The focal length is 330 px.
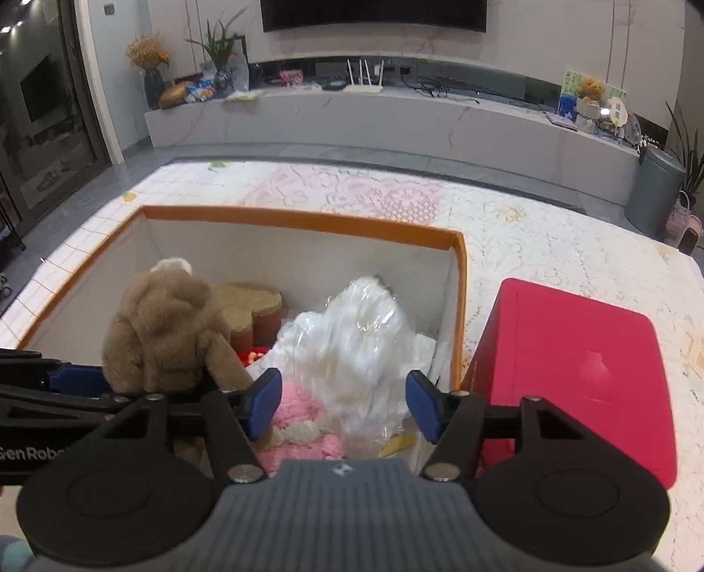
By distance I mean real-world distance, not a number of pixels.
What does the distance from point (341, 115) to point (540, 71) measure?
1070mm

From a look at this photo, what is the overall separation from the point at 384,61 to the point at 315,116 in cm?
48.4

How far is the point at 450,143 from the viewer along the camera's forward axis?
147.3cm

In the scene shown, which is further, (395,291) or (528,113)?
(528,113)

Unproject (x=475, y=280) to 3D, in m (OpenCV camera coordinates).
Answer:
(0.135, -0.007, 0.348)

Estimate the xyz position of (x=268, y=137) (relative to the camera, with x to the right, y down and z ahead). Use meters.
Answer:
(-0.474, -0.860, 1.756)

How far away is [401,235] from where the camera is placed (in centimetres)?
22.7

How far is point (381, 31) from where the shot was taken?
4.473ft

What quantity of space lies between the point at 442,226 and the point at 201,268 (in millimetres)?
296

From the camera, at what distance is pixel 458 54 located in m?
1.337

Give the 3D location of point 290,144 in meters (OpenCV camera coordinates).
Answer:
(-0.344, -0.803, 1.751)

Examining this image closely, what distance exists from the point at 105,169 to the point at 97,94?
59.9cm

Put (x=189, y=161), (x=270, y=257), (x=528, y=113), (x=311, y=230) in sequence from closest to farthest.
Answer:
(x=311, y=230) → (x=270, y=257) → (x=528, y=113) → (x=189, y=161)

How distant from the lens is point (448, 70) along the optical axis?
4.723 ft

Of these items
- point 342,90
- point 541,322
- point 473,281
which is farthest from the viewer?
point 342,90

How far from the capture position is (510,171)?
1.447 m

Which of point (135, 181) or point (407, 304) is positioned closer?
point (407, 304)

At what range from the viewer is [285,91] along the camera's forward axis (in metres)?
1.611

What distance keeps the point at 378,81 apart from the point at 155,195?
1429 millimetres

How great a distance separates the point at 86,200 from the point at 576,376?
233.5 cm

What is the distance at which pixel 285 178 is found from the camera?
1.759ft

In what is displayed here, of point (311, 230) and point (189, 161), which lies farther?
point (189, 161)

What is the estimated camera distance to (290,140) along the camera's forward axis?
5.684 feet
